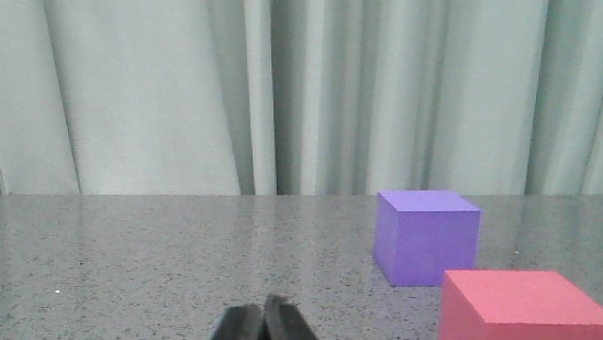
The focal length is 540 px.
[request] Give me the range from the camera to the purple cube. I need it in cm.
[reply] In this image, the depth of the purple cube is roughly 39.6 centimetres.
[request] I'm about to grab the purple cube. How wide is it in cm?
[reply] To fit around the purple cube, the fingers should spread 7.9 centimetres.
